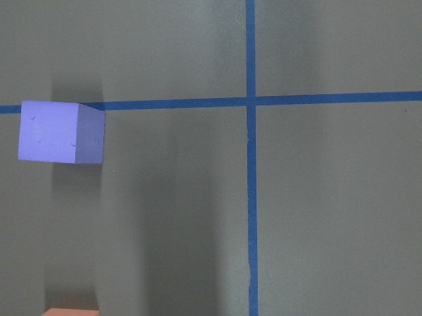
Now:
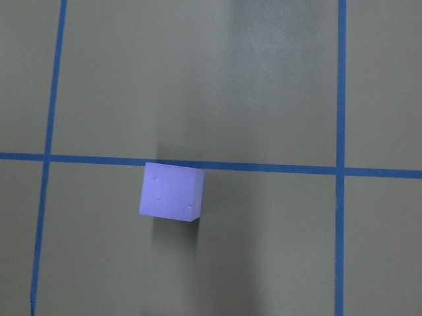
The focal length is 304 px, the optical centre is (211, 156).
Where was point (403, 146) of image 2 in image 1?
[318, 68]
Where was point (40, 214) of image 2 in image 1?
out of view
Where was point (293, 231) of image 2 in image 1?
[202, 170]
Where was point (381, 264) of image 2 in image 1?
[296, 199]
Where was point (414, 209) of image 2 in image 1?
[330, 136]
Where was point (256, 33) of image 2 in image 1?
out of view
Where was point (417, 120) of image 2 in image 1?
[332, 38]
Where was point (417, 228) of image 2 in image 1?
[333, 156]
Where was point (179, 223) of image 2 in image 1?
[81, 171]
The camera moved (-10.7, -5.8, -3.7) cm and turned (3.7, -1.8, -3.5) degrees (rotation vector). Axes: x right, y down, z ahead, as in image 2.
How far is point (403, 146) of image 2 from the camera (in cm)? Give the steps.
Match in image 1: (318, 68)
Lens distortion: small
With the camera's turn undone = (318, 68) rotated by (-3.7, 1.8, 3.5) degrees = (332, 95)
Parallax in x = 332 - 403 = -71 px
Pixels from centre = 332 - 211 = 121 px
Depth = (focal length * move right - pixels from centre * move ahead) / parallax = (304 * (-10.7) - 121 * (-3.7)) / (-71) = (-3252.8 - (-447.7)) / (-71) = -2805.1 / (-71) = 39.5 cm
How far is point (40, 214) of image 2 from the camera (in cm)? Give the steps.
Match in image 1: out of view, so can't triangulate
Depth by eye: about 45.0 cm
